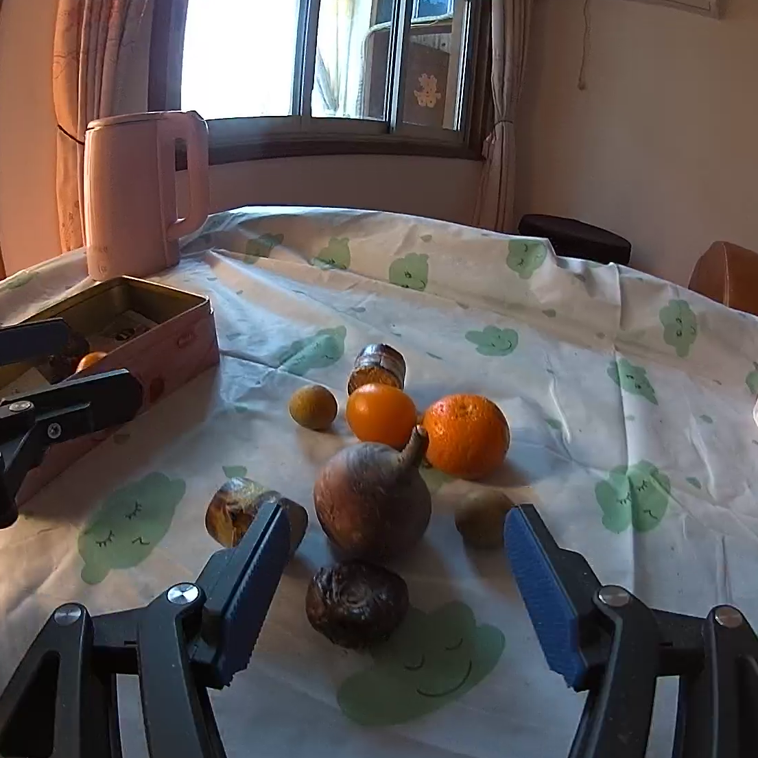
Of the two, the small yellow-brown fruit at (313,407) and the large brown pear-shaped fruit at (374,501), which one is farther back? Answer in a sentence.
Comparing the small yellow-brown fruit at (313,407) with the large brown pear-shaped fruit at (374,501), the object at greater depth is the small yellow-brown fruit.

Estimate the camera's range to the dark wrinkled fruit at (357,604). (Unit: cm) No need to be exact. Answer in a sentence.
Judging by eye, the dark wrinkled fruit at (357,604) is 13 centimeters from the camera.

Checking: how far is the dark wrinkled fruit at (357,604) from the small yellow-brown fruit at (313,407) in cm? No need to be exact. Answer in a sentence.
The Euclidean distance from the dark wrinkled fruit at (357,604) to the small yellow-brown fruit at (313,407) measures 12 centimeters.

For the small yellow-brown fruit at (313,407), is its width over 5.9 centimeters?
No

